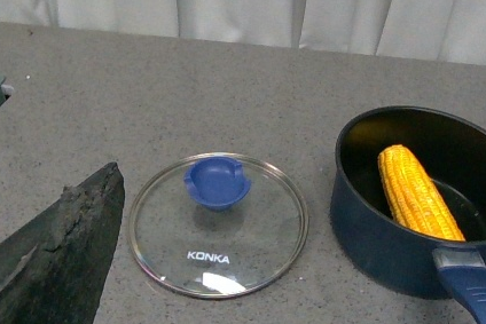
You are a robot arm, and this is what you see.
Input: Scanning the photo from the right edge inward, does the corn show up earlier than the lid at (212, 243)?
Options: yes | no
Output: yes
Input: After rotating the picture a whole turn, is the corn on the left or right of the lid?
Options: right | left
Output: right
